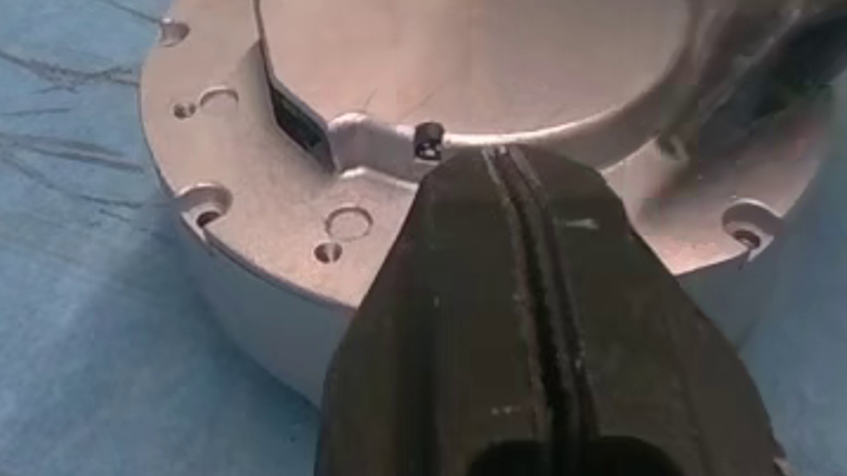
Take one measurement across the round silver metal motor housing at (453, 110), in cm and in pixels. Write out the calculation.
True span ~ 6.8 cm
Opposite edges: (174, 201), (693, 33)
Span in the image = sqrt((693 - 174)**2 + (201 - 33)**2) = 546 px
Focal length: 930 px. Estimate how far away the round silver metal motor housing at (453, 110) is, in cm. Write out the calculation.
Distance from the camera = focal length * true span / span in the image = 930 * 6.8 / 546 = 11.6 cm
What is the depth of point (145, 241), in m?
0.15
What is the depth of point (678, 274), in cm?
10.1
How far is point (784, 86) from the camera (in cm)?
10.4
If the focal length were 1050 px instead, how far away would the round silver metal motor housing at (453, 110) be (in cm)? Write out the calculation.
Distance from the camera = focal length * true span / span in the image = 1050 * 6.8 / 546 = 13.1 cm
